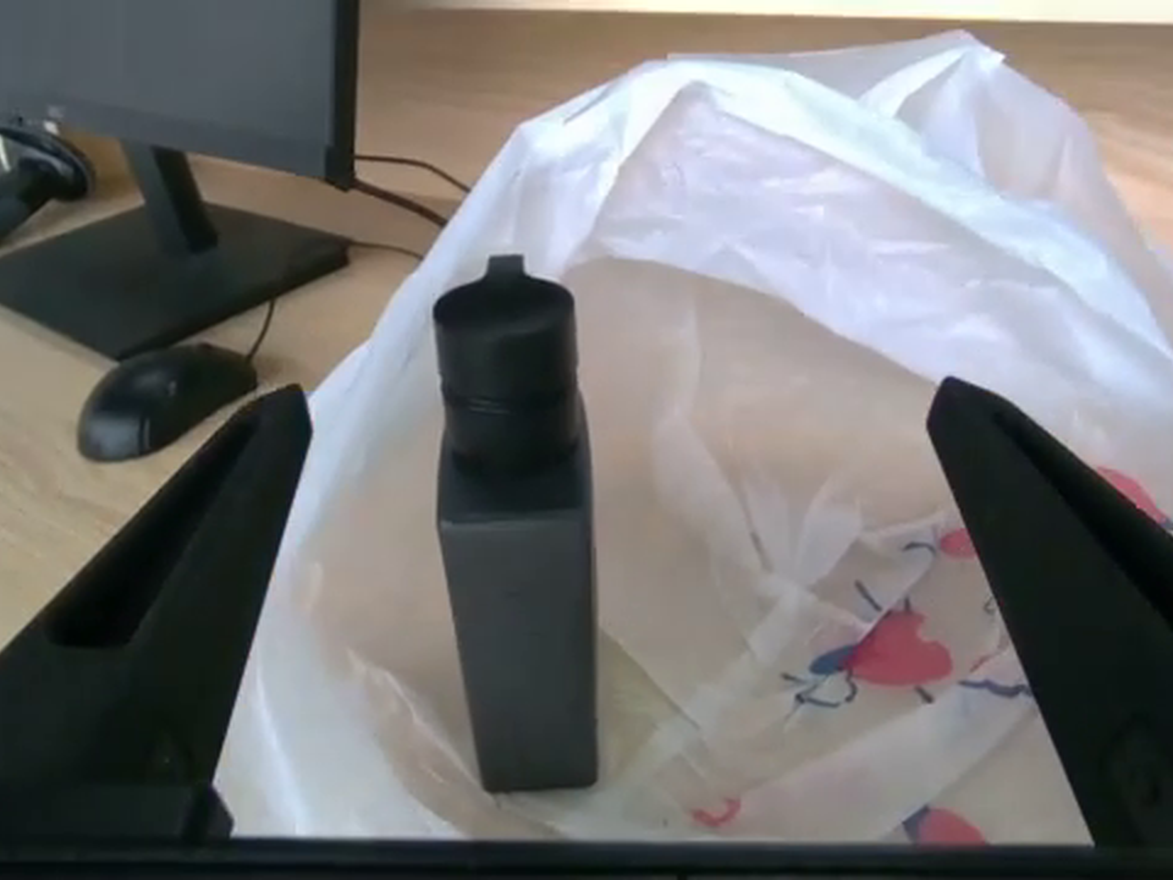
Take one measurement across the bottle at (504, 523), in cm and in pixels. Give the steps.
Actual size ≈ 3.2 cm
Opposite edges: (438, 527), (592, 520)
Apparent size = √((592 - 438)² + (527 - 520)²) = 154 px
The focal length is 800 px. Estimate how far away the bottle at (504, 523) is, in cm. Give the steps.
Distance = focal length · actual size / apparent size = 800 · 3.2 / 154 = 16.6 cm
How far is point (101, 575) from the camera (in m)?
0.079
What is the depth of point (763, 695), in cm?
24.4
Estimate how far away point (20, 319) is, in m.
0.505
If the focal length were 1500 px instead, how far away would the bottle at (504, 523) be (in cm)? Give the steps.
Distance = focal length · actual size / apparent size = 1500 · 3.2 / 154 = 31.2 cm
